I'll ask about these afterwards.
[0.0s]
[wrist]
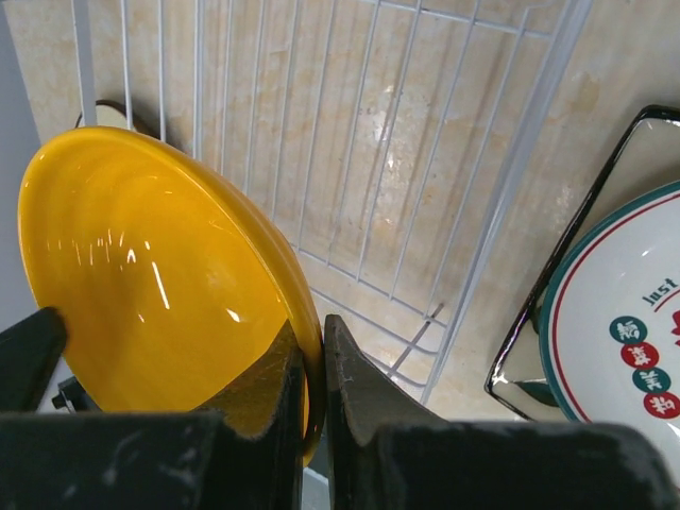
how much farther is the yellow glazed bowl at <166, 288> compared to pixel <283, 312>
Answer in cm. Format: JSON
{"result_cm": 2.6}
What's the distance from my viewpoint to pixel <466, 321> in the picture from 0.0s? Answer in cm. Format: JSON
{"result_cm": 34.4}
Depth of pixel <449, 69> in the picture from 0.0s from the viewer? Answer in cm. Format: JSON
{"result_cm": 29.0}
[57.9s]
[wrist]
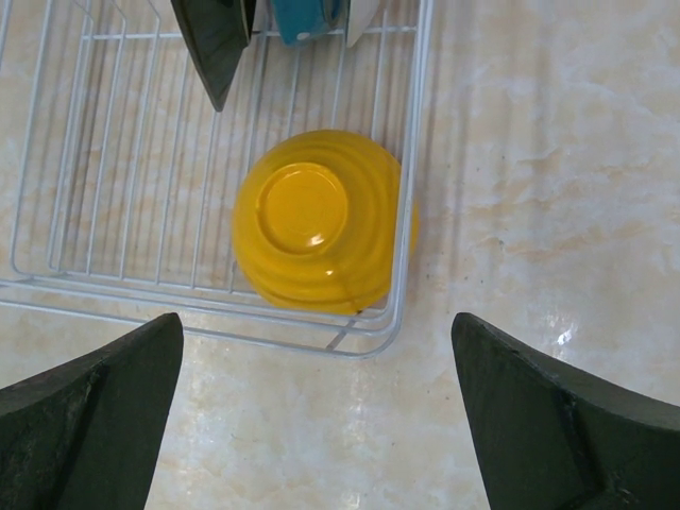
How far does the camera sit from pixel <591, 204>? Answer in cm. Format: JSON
{"result_cm": 29.8}
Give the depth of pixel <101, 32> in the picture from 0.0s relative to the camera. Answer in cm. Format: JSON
{"result_cm": 47.3}
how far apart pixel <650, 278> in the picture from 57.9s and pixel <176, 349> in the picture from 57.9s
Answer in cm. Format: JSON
{"result_cm": 28.3}
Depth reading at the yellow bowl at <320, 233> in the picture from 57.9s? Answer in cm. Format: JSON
{"result_cm": 25.9}
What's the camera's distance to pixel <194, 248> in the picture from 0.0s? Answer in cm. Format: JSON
{"result_cm": 16.7}
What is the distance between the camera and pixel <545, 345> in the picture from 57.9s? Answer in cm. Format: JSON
{"result_cm": 29.5}
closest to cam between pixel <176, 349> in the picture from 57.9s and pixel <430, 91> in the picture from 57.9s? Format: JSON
{"result": "pixel <176, 349> in the picture from 57.9s"}
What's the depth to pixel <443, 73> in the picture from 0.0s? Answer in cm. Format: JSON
{"result_cm": 29.3}
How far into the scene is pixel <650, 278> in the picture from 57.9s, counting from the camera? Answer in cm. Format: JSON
{"result_cm": 28.6}
